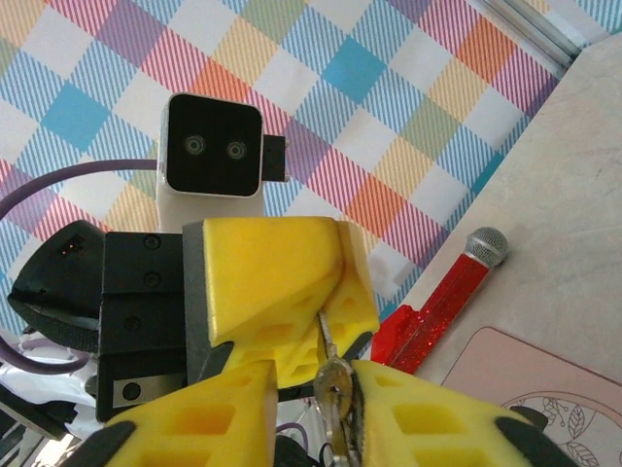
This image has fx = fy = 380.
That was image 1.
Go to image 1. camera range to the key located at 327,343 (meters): 0.092
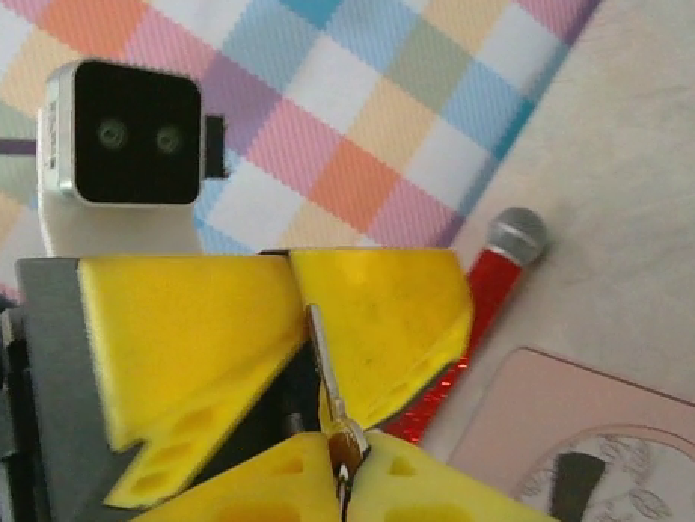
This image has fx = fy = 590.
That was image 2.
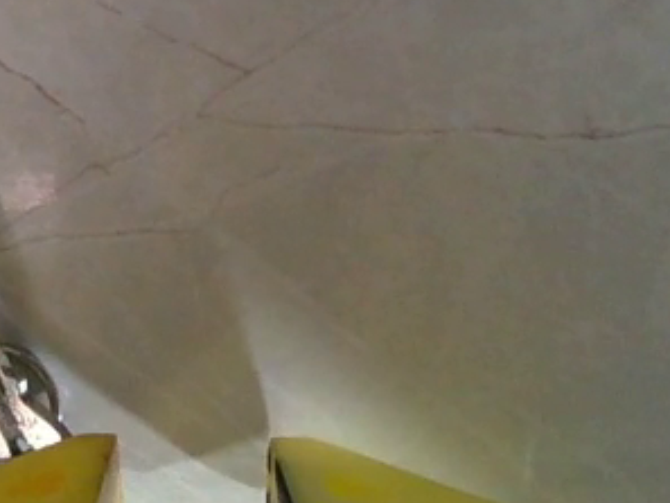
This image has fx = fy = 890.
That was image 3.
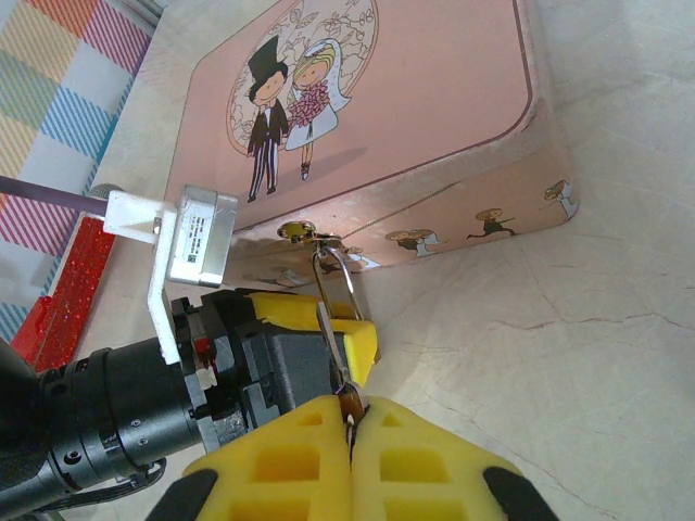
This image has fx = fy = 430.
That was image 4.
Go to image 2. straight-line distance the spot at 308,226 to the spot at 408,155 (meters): 0.152
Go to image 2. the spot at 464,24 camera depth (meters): 0.728
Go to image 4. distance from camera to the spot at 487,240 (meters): 0.230
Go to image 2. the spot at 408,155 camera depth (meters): 0.735
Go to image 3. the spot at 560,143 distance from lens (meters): 0.077
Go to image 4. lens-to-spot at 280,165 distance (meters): 0.228
